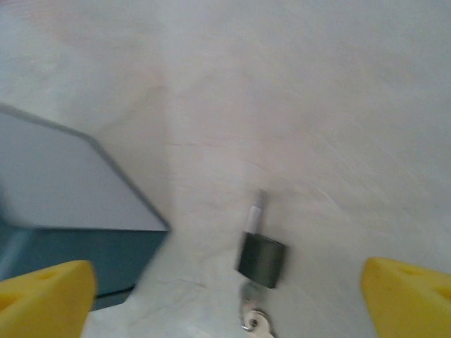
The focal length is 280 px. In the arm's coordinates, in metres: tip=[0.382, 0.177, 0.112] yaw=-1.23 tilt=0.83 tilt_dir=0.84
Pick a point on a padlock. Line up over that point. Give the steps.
Padlock: pixel (261, 259)
Spot straight below the gripper: (300, 256)
Gap right in the image ≈ -0.023 m
Gap up in the image ≈ -0.001 m
Image right, in the arm's axes = (cos(yaw), sin(yaw)) = (cos(-1.23), sin(-1.23)) = (0.334, -0.942)
Image up, in the arm's axes = (-sin(yaw), cos(yaw)) = (0.942, 0.334)
Move = gap right · image right + gap up · image up = -0.023 · (0.334, -0.942) + (-0.001) · (0.942, 0.334) = (-0.009, 0.021) m
Goal = tip + move = (0.382, 0.177) + (-0.009, 0.021) = (0.373, 0.198) m
Distance to move = √((-0.009)² + 0.021²) = 0.023 m
Already lined up (within 0.02 m)? 0.023 ≥ 0.02, so no
